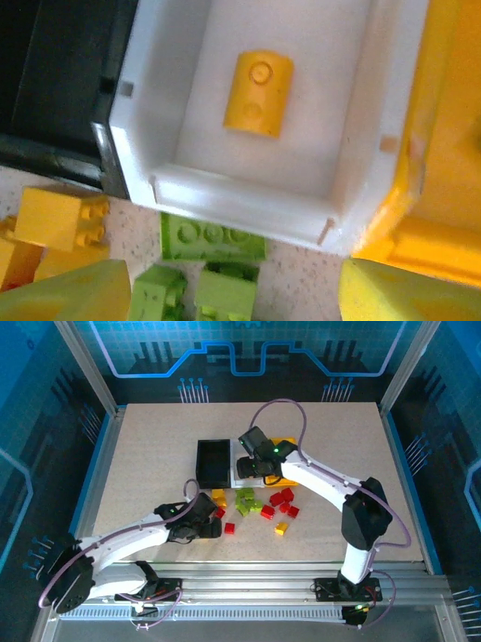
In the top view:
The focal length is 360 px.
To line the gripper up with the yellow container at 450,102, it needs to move 13 centimetres right.
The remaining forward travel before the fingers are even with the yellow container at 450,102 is 13 centimetres.
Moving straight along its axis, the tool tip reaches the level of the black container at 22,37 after 18 centimetres.
